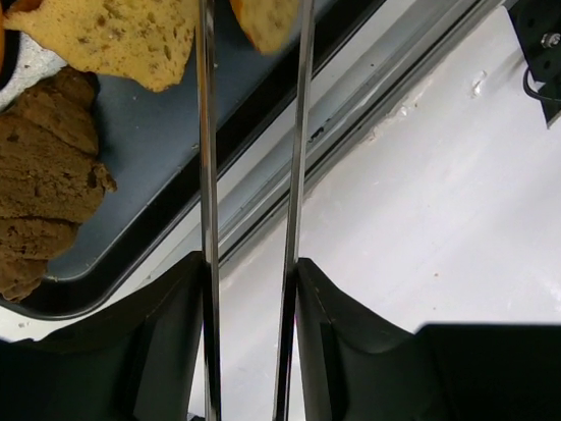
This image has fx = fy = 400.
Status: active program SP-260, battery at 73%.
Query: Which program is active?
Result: The active program is SP-260.
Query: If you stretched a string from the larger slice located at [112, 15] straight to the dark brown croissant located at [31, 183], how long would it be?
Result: approx. 9.1 centimetres
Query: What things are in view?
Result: Dark tray, brown croissant, yellowish bread pieces, white surface, gripper
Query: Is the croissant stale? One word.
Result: Unknown
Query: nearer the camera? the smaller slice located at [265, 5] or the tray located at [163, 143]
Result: the smaller slice
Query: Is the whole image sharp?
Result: No, the yellow piece at the top between the gripper fingers looks blurry.
